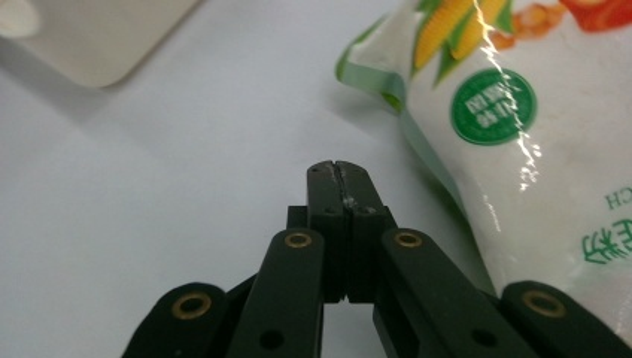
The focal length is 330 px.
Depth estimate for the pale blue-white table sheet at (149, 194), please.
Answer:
16.4 centimeters
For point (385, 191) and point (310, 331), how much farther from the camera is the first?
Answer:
9.1 centimeters
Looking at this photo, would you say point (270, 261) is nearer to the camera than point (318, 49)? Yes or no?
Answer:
Yes
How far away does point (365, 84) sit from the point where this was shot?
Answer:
14.7 centimeters
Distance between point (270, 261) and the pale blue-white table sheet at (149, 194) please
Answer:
12.3 centimeters
